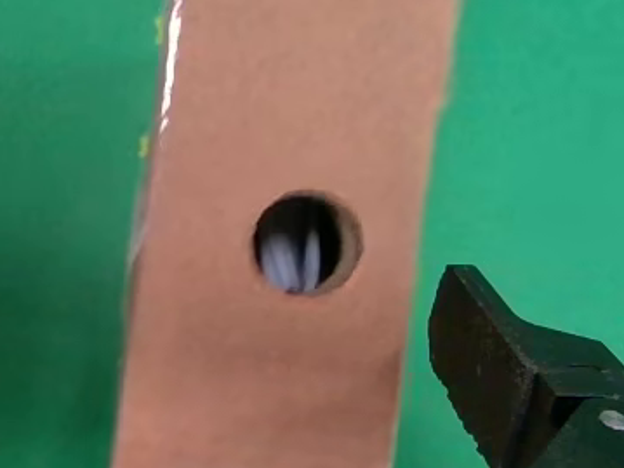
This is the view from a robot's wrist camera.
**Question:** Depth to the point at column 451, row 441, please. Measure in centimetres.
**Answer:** 41.8 cm

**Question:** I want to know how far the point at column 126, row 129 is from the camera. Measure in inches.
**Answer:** 15.2 in

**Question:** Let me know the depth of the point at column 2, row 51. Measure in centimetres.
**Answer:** 37.6 cm

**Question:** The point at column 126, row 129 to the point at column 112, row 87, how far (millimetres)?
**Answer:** 23 mm

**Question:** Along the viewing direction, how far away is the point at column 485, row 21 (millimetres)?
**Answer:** 433 mm

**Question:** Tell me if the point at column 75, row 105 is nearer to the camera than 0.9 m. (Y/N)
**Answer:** Y

